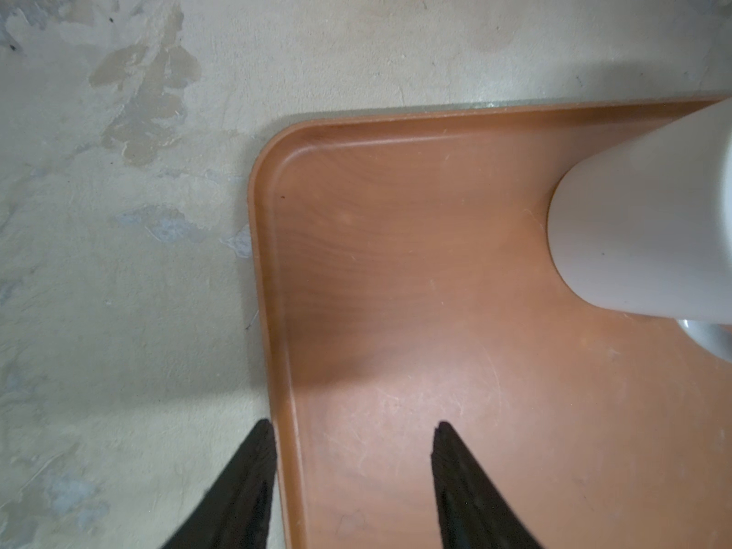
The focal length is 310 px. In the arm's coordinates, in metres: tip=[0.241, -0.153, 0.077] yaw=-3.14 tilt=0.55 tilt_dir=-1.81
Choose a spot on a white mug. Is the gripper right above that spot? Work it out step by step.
White mug: pixel (684, 218)
Spot straight below the gripper: (343, 382)
Error right in the picture ≈ 0.114 m
Error up in the picture ≈ 0.067 m
Picture right, in the arm's axes = (cos(yaw), sin(yaw)) = (cos(-3.14), sin(-3.14)) = (-1.000, -0.002)
Picture up, in the arm's axes = (-sin(yaw), cos(yaw)) = (0.002, -1.000)
Move = error right * picture right + error up * picture up = 0.114 * (-1.000, -0.002) + 0.067 * (0.002, -1.000) = (-0.114, -0.067) m
Goal = tip + move = (0.241, -0.153) + (-0.114, -0.067) = (0.127, -0.220) m
Distance to move = sqrt((-0.114)^2 + (-0.067)^2) = 0.132 m
Lined up (within 0.02 m)? 0.132 >= 0.02, so no
